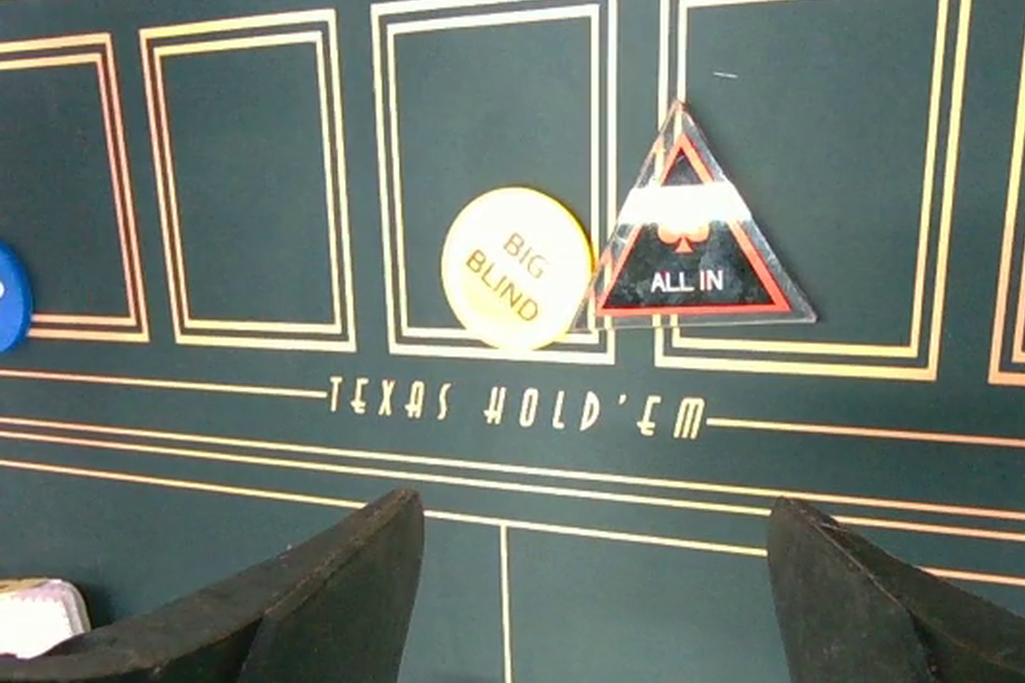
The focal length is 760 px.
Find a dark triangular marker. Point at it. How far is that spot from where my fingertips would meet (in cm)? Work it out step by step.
Where the fingertips would meet: pixel (595, 511), depth ≈ 14.9 cm
Dark triangular marker: pixel (688, 256), depth ≈ 21.1 cm
Forward = object depth − fingertip depth = 21.1 − 14.9 = 6.2 cm
Right of the fingertips ≈ 2.5 cm
Down from the fingertips ≈ -6.3 cm
Distance = √(forward² + right² + down²) = √(6.2² + 2.5² + (-6.3)²) = 9.2 cm
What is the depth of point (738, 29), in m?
0.201
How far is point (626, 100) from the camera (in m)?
0.214
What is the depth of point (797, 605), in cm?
12.8
